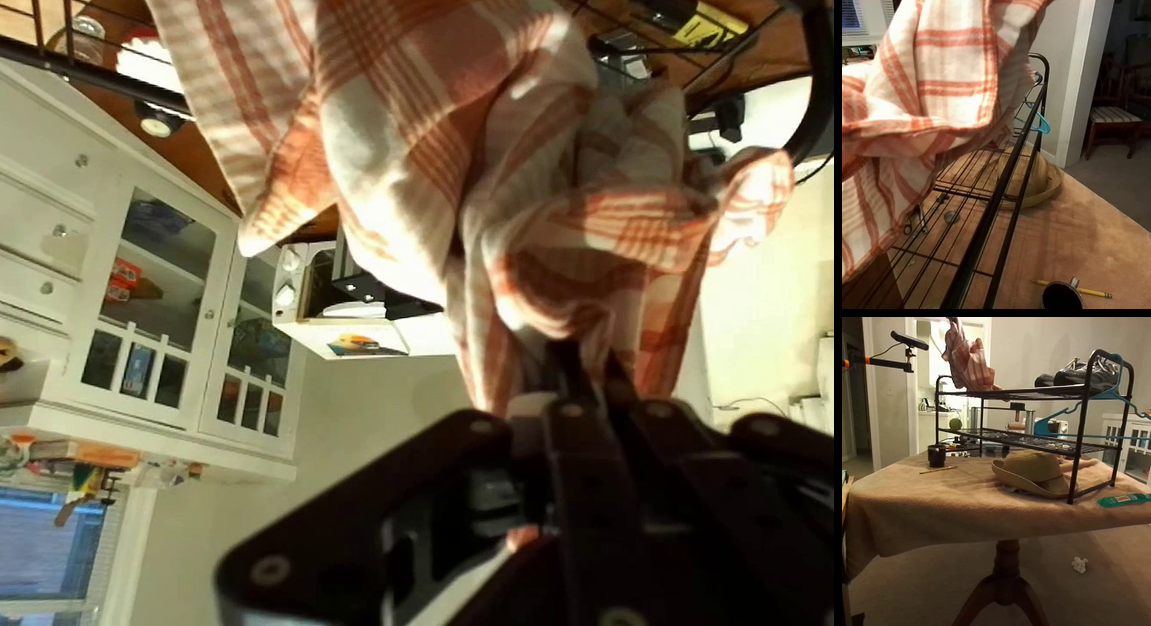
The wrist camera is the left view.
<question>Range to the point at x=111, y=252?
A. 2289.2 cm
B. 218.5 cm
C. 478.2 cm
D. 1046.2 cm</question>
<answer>B. 218.5 cm</answer>
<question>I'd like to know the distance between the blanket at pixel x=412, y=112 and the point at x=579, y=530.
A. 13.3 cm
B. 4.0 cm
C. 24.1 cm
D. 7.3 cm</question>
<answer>A. 13.3 cm</answer>
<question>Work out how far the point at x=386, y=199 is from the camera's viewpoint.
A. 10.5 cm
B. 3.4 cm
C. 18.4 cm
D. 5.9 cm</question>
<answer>C. 18.4 cm</answer>
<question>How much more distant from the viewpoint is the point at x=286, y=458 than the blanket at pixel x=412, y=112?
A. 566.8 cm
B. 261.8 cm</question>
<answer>B. 261.8 cm</answer>
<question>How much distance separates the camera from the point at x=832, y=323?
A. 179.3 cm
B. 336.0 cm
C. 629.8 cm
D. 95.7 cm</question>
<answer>B. 336.0 cm</answer>
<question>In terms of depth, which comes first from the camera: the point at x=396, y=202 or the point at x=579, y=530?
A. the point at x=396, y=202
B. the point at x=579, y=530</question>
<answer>B. the point at x=579, y=530</answer>
